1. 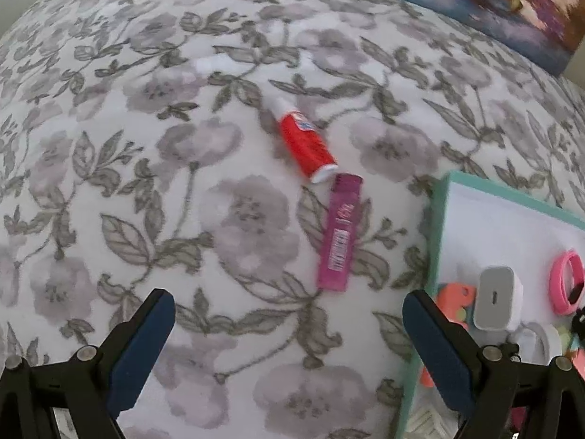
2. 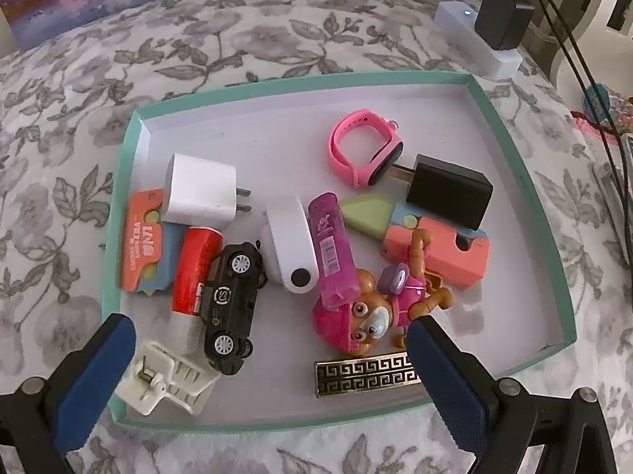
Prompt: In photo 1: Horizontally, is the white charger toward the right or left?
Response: Right

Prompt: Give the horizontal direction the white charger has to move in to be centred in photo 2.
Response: Right

